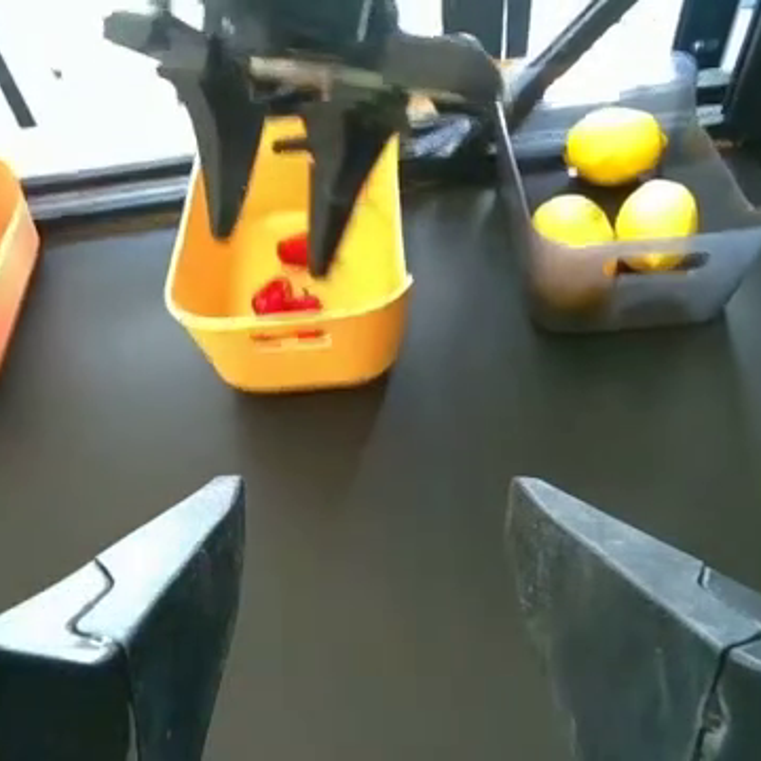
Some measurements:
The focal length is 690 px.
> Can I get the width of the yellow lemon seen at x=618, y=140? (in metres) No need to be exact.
0.06
